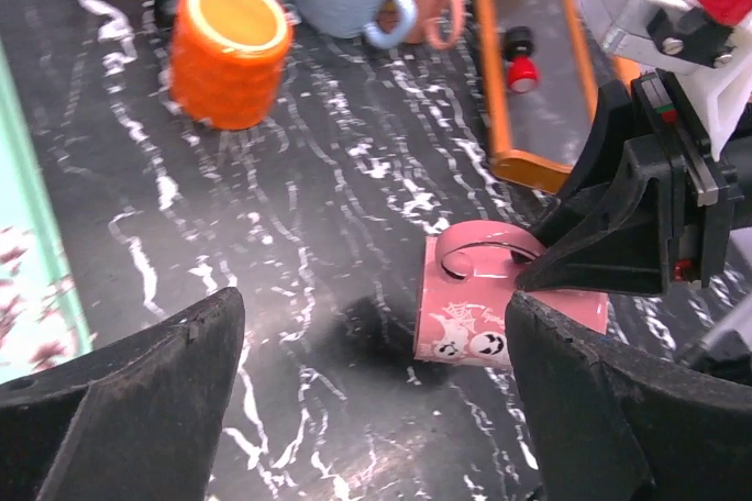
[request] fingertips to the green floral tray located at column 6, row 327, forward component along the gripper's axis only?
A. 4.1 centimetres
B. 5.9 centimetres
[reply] B
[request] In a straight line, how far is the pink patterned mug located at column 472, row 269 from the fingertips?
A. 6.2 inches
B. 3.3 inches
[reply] A
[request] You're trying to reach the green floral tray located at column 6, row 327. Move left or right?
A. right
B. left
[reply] B
